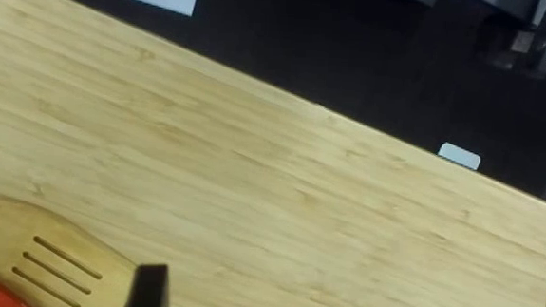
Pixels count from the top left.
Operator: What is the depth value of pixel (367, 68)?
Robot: 130.8 centimetres.
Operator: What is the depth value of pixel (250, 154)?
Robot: 40.9 centimetres.
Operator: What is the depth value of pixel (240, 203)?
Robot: 41.5 centimetres.
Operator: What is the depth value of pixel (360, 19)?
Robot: 128.6 centimetres.
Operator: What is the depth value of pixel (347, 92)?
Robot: 131.3 centimetres.
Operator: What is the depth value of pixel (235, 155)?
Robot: 40.8 centimetres.
